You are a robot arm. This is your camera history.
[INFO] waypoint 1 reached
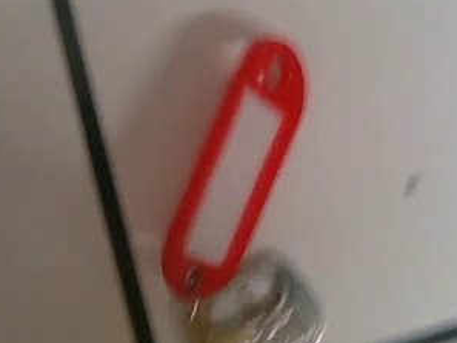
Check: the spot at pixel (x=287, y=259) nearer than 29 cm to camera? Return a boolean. true
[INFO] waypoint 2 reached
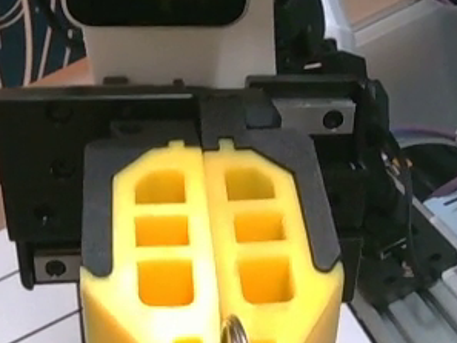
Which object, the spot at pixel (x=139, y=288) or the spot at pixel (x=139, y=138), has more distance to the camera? the spot at pixel (x=139, y=138)
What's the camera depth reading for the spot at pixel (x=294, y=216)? 12.6 cm
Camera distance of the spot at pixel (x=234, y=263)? 11.7 cm
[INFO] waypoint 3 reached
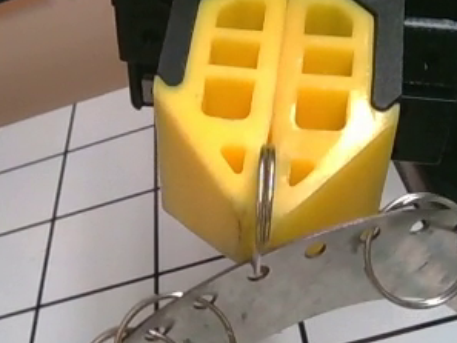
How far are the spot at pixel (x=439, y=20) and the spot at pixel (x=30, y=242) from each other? 45.1 cm
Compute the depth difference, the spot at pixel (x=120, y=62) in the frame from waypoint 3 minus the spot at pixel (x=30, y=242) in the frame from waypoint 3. 21.6 cm
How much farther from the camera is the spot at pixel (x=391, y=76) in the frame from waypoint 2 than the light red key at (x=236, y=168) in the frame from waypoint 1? 52.5 cm
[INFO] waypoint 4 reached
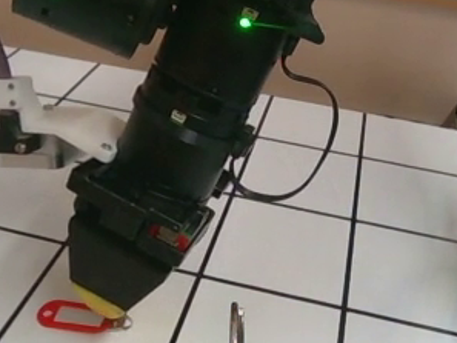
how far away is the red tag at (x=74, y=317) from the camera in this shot 37.7 cm
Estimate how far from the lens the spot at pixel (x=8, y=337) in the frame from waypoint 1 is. 11.0 cm
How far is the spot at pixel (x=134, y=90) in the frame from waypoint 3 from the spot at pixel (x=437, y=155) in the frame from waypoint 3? 9.8 cm
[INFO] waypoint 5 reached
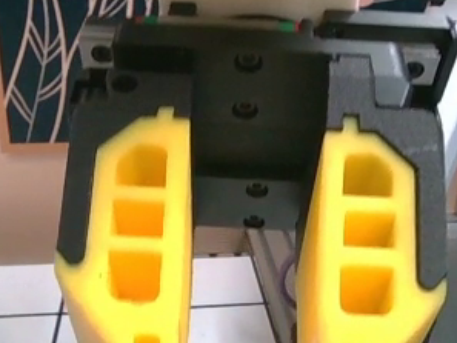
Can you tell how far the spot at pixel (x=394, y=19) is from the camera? 16.1 cm
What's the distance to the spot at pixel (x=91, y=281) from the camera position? 11.9 cm
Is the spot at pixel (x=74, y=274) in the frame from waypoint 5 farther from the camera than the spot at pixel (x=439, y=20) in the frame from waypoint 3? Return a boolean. false
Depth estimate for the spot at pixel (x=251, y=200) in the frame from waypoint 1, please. 11.6 cm
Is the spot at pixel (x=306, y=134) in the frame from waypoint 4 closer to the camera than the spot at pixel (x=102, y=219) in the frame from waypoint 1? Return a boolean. false
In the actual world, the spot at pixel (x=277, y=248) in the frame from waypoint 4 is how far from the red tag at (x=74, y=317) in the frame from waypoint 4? 15.5 cm
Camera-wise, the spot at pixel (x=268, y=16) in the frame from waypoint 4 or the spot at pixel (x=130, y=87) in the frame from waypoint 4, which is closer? the spot at pixel (x=268, y=16) in the frame from waypoint 4
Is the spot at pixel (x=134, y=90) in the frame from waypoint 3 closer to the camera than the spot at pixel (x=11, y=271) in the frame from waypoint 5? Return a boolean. true
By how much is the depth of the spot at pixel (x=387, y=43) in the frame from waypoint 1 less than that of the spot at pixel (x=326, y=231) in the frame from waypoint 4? 35.3 cm
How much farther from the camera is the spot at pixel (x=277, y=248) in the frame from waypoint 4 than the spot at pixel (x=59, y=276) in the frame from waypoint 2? 27.0 cm
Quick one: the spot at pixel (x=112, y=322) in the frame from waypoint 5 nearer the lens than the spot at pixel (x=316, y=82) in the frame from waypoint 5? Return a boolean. true
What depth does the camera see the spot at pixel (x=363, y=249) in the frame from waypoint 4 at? 45.7 cm
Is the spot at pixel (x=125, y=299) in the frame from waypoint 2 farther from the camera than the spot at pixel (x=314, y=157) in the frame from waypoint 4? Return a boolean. false
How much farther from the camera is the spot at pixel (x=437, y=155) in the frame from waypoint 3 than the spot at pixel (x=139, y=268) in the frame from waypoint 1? 7.2 cm
